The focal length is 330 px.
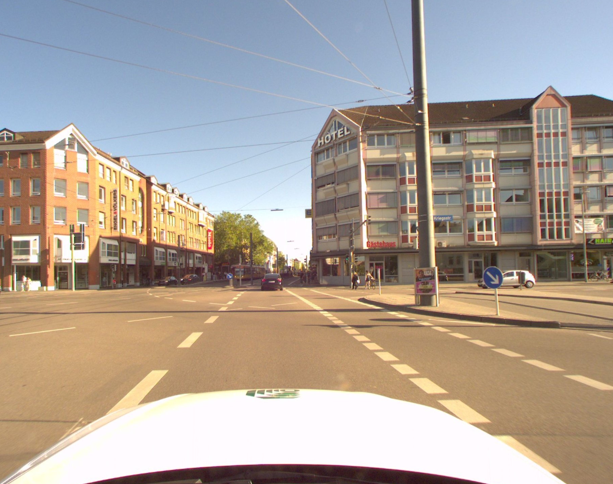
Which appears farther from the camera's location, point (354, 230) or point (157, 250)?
point (157, 250)

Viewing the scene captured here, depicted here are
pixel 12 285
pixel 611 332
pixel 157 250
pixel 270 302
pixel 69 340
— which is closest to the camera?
pixel 69 340

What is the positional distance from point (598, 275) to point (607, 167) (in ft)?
35.8

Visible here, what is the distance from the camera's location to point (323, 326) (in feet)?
27.7

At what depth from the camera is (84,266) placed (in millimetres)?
40799

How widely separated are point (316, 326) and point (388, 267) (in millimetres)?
35762

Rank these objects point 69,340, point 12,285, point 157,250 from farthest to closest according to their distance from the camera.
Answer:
point 157,250
point 12,285
point 69,340

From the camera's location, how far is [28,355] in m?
5.54

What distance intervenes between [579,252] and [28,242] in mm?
63137

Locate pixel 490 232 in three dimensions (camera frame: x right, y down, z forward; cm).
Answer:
(1835, -79, 3579)

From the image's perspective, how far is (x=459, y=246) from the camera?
118ft

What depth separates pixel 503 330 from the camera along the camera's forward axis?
25.6 ft

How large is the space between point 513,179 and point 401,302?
3102cm

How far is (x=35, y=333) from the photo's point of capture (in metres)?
7.82

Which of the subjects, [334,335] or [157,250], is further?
[157,250]

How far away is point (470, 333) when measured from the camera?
7570mm

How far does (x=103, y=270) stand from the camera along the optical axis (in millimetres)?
43876

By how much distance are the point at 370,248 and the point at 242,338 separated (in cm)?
2847

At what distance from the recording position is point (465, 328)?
807 centimetres

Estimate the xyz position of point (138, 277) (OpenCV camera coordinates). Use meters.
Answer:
(-26.01, 5.34, 47.66)

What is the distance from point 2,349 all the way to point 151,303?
1075 centimetres

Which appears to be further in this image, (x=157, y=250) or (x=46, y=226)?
(x=157, y=250)

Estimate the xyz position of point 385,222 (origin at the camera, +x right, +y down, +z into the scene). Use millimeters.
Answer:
(7979, -1908, 35389)
